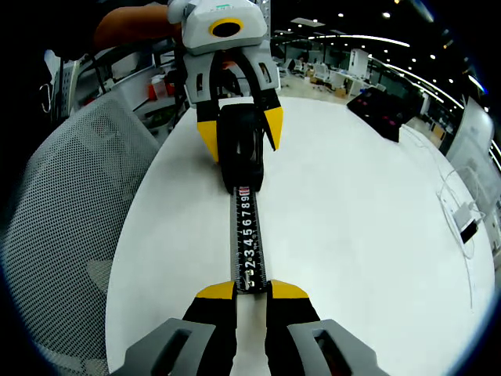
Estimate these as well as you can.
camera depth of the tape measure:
12 cm
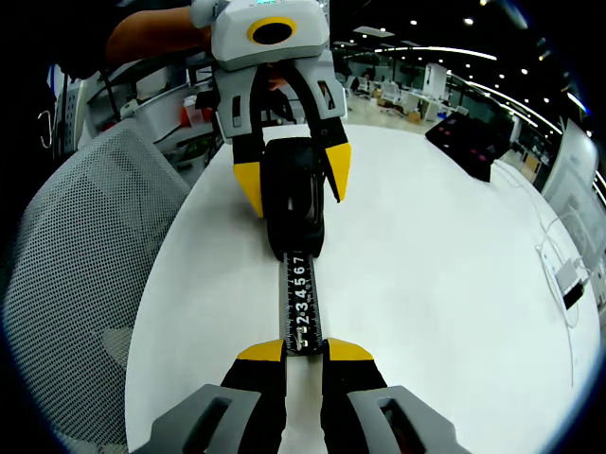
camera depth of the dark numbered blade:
13 cm
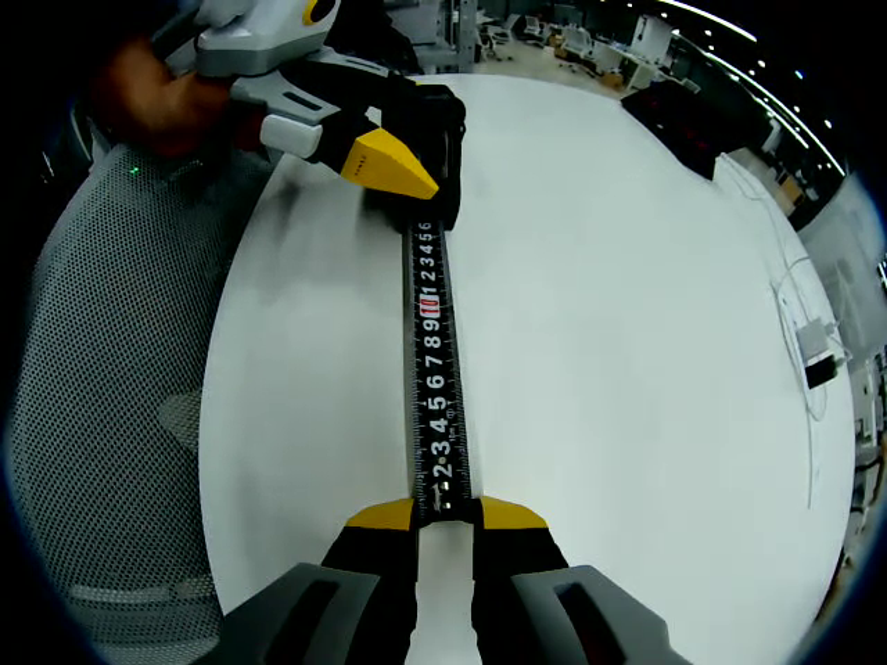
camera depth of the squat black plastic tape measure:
11 cm
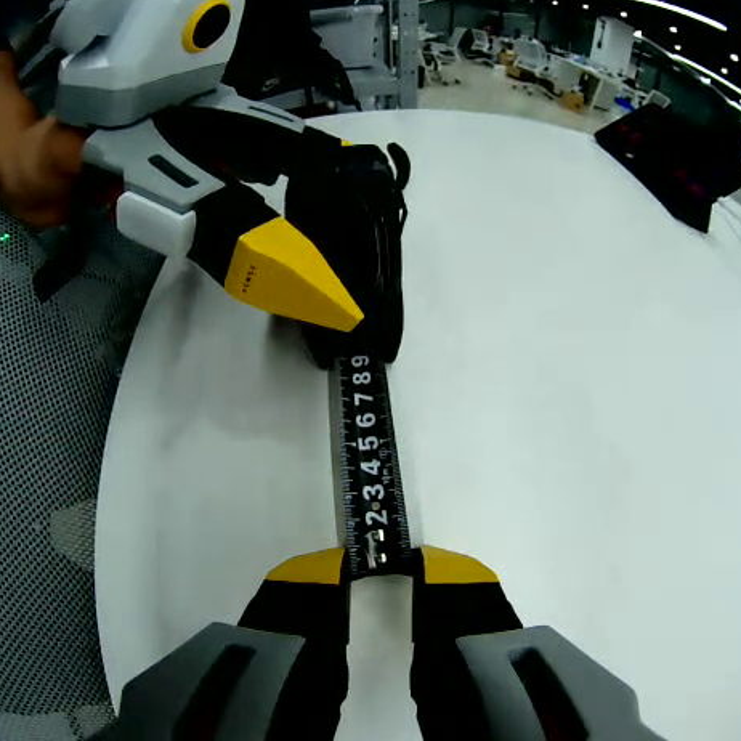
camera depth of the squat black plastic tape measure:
11 cm
